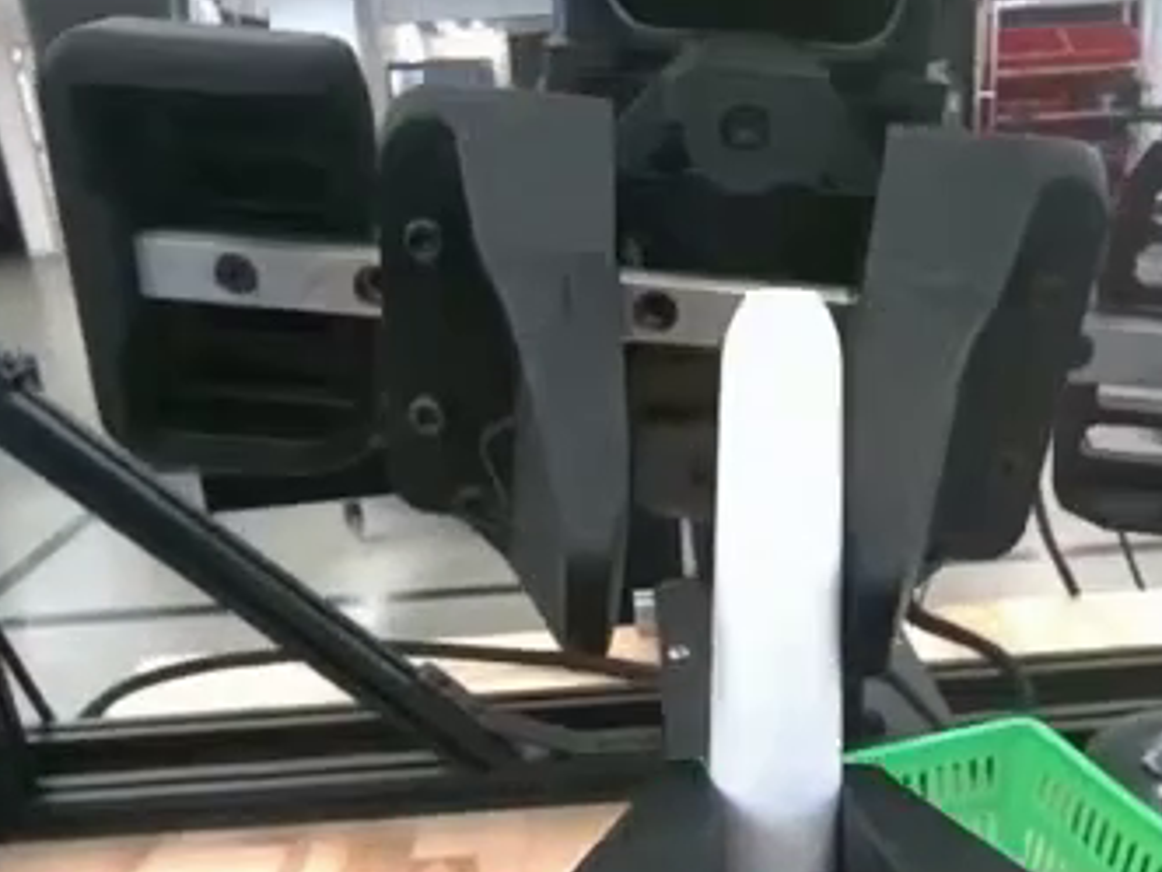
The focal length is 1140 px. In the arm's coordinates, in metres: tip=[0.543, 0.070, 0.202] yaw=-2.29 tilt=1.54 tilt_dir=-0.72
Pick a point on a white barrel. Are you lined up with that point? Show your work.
White barrel: pixel (775, 572)
Where the gripper would land if lowered straight down: (773, 798)
Error right in the picture ≈ -0.001 m
Error up in the picture ≈ -0.010 m (measured parallel to the ground, though from here the point appears above the landing spot)
Picture right, in the arm's axes = (cos(yaw), sin(yaw)) = (cos(-2.29), sin(-2.29)) = (-0.659, -0.752)
Picture up, in the arm's axes = (-sin(yaw), cos(yaw)) = (0.752, -0.659)
Move = error right · picture right + error up · picture up = -0.001 · (-0.659, -0.752) + (-0.010) · (0.752, -0.659) = (-0.007, 0.007) m
New position = tip + move = (0.543, 0.070) + (-0.007, 0.007) = (0.536, 0.077) m
Distance to move = √((-0.007)² + 0.007²) = 0.010 m
Lined up (within 0.02 m)? 0.010 < 0.02, so yes
